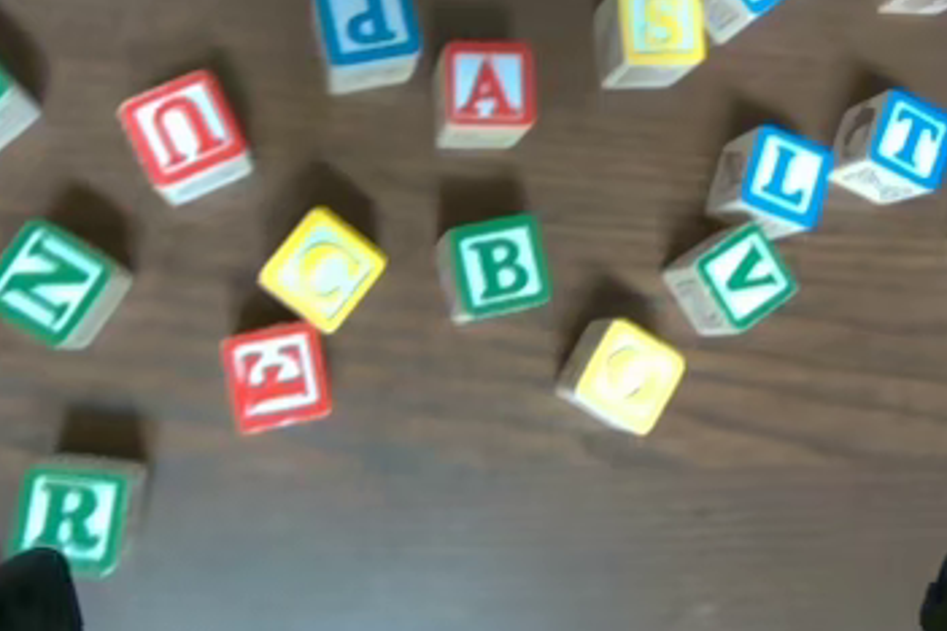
[request] If a sheet slid horizontally across the camera's lens and covered the yellow block @ (322, 268) before the yellow-topped cube @ (624, 373), which side did it come in from, right or left? Format: JSON
[reply] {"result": "left"}
[request] If the photo is cropped starting at the upper edge, would the yellow block @ (322, 268) be removed before the yellow-topped cube @ (624, 373)? Format: JSON
[reply] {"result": "yes"}
[request] If a tool sweeps the yellow-topped cube @ (624, 373) rightward in the camera image, does the yellow-topped cube @ (624, 373) get closer to the yellow block @ (322, 268)? Format: JSON
[reply] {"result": "no"}
[request] Zoomed in at the top of this image and scrolling down, which of the yellow block @ (322, 268) or the yellow-topped cube @ (624, 373) comes into view first? Format: JSON
[reply] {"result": "the yellow block"}
